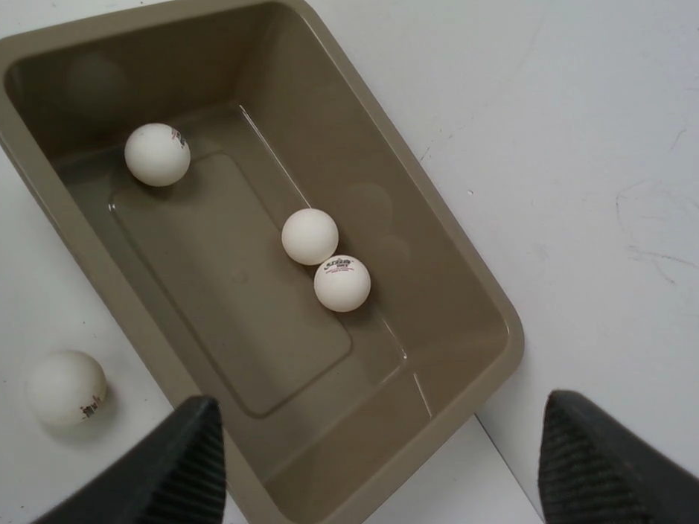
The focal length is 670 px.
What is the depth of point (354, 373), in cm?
48.0
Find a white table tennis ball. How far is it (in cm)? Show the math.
Pixel: (157, 154)
Edge pixels: (124, 155), (190, 155)
Size in the image = 190 - 124 = 66 px
Actual size ~ 4.0 cm
Depth = focal length * actual size / size in the image = 670 * 4.0 / 66 = 40.6 cm
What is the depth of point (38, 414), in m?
0.353
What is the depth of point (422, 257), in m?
0.469
